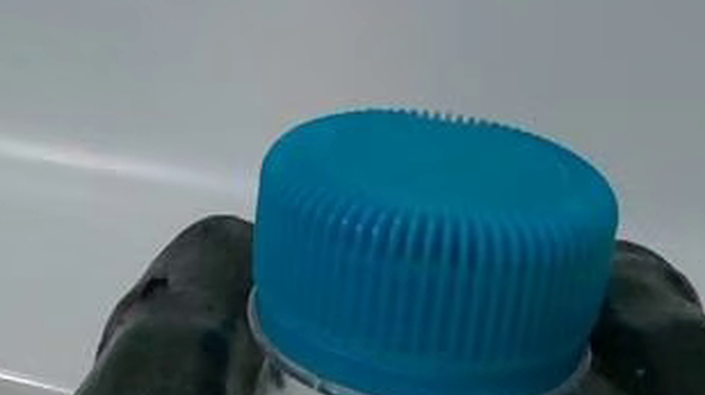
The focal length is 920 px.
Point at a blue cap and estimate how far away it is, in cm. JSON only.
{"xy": [434, 252], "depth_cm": 6.5}
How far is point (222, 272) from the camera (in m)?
0.079
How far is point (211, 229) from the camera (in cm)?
9.1
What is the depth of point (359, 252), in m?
0.066
